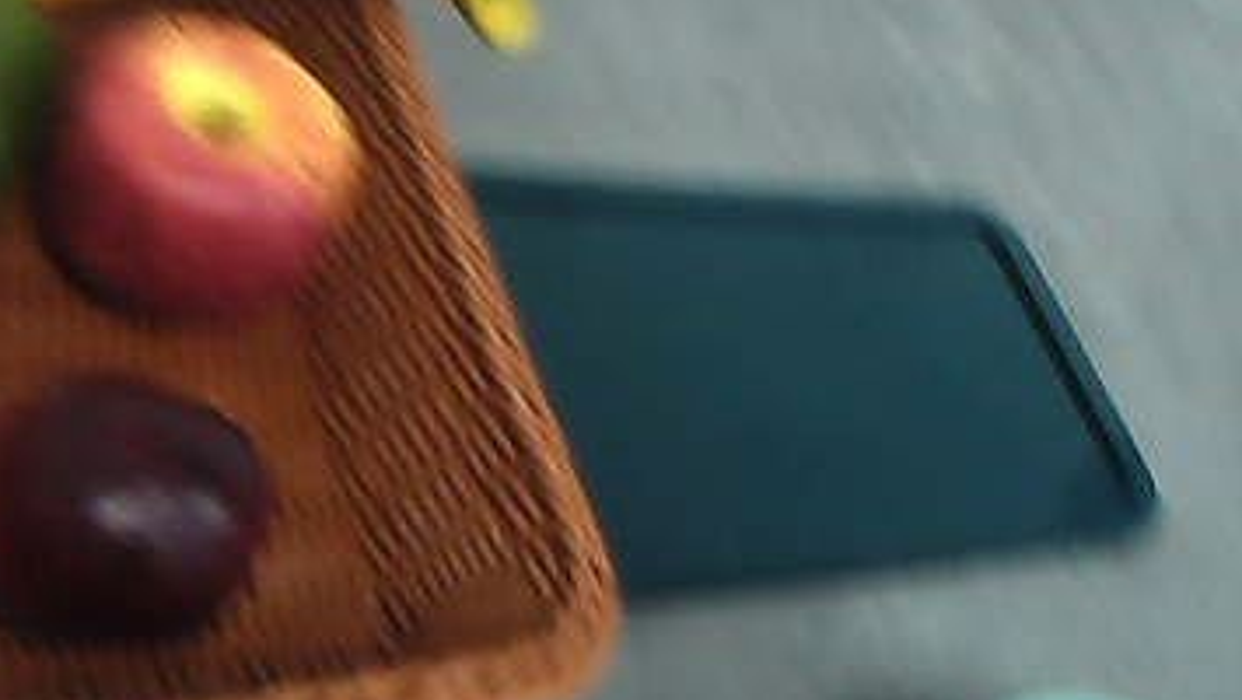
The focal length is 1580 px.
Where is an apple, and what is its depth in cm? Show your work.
Position in the image: (201, 169)
Edges: (159, 313), (241, 27)
Apparent span = sqrt((241 - 159)^2 + (313 - 27)^2) = 298 px
Physical span: about 7.3 cm
Depth = focal length * physical span / apparent span = 1580 * 7.3 / 298 = 38.7 cm
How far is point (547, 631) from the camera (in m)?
0.361
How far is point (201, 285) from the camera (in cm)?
38.6
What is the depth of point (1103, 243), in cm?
68.1
